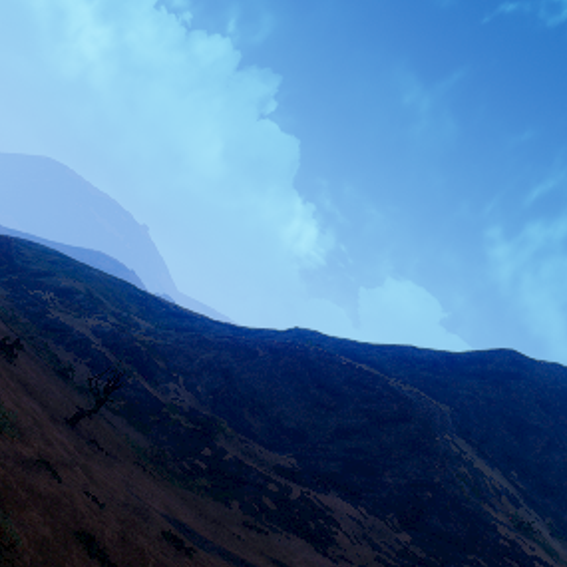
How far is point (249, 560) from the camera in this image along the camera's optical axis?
1608 cm

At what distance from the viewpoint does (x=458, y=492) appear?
30.6 meters

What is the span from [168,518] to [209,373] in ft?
72.5

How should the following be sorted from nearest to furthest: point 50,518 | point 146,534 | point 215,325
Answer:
1. point 50,518
2. point 146,534
3. point 215,325

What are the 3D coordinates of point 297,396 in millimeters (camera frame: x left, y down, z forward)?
(-464, 5712, 36663)

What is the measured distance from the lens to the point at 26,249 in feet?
179

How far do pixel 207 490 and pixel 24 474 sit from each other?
1461 cm

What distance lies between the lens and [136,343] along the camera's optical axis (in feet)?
119

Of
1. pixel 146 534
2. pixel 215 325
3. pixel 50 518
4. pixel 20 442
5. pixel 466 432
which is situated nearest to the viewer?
pixel 50 518

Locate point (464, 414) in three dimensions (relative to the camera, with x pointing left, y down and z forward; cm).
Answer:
(-1081, 751, 4352)

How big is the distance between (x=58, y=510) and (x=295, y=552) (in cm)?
1281

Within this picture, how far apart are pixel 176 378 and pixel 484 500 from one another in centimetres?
1524

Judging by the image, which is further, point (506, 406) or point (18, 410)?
point (506, 406)

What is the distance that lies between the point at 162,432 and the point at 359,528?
26.7ft

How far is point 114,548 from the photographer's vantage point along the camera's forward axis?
9.72 meters

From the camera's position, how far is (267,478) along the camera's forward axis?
25594mm

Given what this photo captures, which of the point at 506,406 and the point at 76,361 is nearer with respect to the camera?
the point at 76,361

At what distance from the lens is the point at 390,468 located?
3116cm

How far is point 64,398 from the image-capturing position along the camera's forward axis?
19.9m

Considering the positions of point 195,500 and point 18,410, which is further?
point 195,500

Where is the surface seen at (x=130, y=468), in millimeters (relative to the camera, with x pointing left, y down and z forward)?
(4127, 4639, 17536)

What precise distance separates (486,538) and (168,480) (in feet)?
43.6

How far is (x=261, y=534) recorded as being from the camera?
21.2 meters
